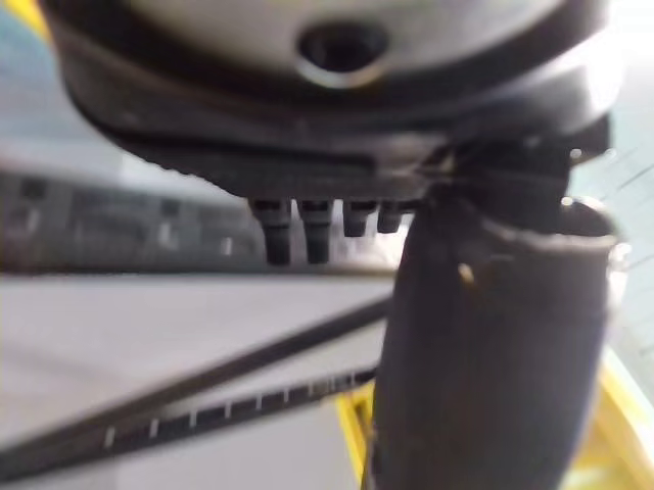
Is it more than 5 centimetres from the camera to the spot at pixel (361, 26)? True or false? False
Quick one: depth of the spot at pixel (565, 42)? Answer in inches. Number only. 1.5
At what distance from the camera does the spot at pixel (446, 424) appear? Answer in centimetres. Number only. 5.1
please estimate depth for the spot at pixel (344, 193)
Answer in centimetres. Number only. 6.4
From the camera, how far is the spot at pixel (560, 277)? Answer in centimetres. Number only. 4.1
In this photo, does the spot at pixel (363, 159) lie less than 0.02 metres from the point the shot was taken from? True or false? False
